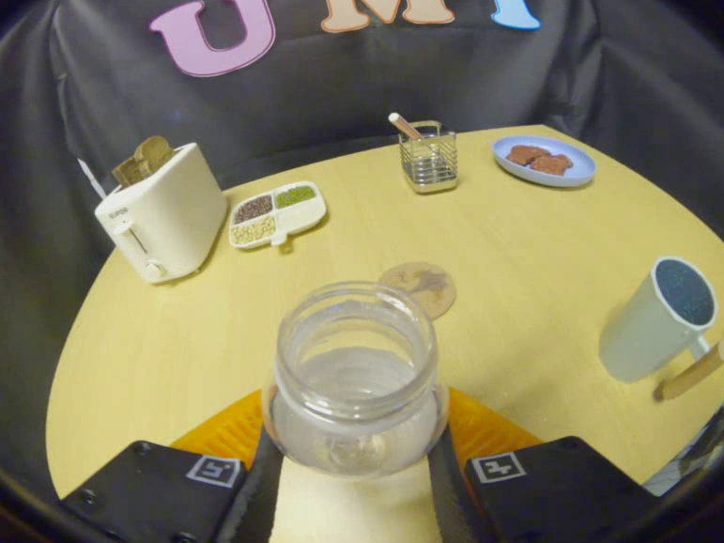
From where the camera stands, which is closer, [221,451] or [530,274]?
[221,451]

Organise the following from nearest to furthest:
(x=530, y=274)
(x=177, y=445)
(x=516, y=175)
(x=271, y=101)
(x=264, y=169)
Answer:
(x=177, y=445)
(x=530, y=274)
(x=516, y=175)
(x=271, y=101)
(x=264, y=169)

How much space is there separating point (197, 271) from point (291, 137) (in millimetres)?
472

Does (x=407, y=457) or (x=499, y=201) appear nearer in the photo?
(x=407, y=457)

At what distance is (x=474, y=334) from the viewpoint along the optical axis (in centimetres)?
27.8

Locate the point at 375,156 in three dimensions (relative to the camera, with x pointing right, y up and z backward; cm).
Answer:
(2.7, 27.2, -59.4)

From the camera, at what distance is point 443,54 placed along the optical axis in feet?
1.852

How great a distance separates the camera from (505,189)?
0.440 m

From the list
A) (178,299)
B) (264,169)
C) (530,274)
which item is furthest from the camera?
(264,169)

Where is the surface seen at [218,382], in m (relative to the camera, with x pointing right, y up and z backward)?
(-0.154, -0.138, -0.286)

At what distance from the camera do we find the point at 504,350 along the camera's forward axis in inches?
10.17

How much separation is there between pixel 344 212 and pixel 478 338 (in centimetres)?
29.4

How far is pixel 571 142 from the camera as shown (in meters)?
0.554

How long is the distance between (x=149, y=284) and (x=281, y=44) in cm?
64.8

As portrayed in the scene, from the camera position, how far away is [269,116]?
2.088ft

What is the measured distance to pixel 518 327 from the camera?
0.892 ft

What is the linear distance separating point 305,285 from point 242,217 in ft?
0.695

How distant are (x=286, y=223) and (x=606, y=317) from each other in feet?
1.455

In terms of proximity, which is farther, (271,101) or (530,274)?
(271,101)

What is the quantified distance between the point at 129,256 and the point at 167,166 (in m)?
0.159

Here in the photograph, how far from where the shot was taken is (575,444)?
2.52 inches

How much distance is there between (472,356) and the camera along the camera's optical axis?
10.33 inches

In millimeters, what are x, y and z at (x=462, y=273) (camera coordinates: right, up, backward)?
(113, -3, -335)
